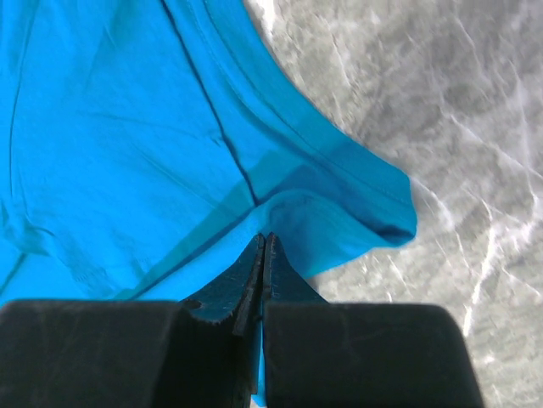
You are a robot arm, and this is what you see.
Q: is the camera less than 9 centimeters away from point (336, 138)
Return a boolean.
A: False
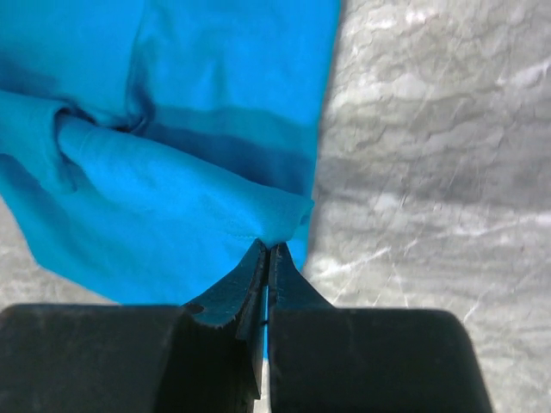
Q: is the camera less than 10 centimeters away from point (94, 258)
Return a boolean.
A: False
